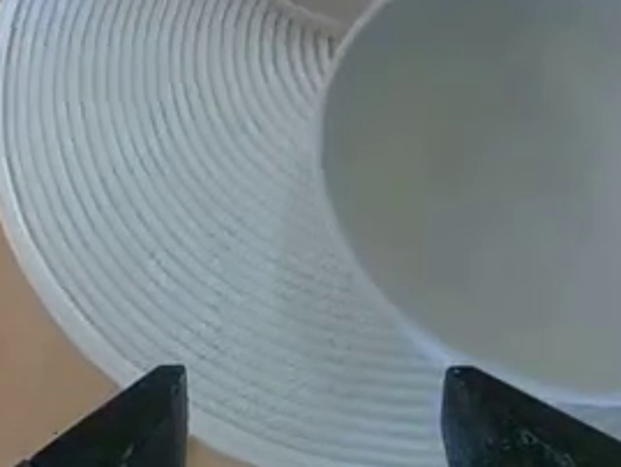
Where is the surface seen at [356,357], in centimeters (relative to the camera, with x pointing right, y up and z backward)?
(1.6, -4.4, -26.7)

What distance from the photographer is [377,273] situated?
0.678ft

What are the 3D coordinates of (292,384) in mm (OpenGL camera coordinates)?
(-7, -54, -263)

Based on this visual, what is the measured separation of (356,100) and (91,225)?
4.61 inches

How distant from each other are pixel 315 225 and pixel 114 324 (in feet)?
0.277

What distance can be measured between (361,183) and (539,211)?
8.1 cm

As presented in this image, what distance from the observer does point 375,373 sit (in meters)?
0.265

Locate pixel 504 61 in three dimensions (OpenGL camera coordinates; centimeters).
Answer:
(7.0, 6.2, -28.2)

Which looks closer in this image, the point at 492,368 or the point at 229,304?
the point at 492,368

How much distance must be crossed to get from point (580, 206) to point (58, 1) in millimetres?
236

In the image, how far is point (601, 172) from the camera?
29.4 centimetres

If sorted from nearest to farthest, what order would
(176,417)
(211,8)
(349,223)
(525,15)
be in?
(176,417), (349,223), (525,15), (211,8)

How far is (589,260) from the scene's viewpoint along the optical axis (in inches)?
11.01

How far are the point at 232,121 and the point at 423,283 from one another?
10.1 cm

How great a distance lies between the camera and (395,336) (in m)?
0.270

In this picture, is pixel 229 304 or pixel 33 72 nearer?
pixel 229 304

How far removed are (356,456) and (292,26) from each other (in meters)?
0.179

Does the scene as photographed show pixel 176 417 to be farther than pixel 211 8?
No

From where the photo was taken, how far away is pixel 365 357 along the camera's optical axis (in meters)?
0.267

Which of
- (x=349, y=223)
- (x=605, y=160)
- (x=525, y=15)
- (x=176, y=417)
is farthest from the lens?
(x=605, y=160)

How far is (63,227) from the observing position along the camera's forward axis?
0.945ft

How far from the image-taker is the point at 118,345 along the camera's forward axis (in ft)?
0.887

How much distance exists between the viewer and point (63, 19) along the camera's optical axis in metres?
0.326
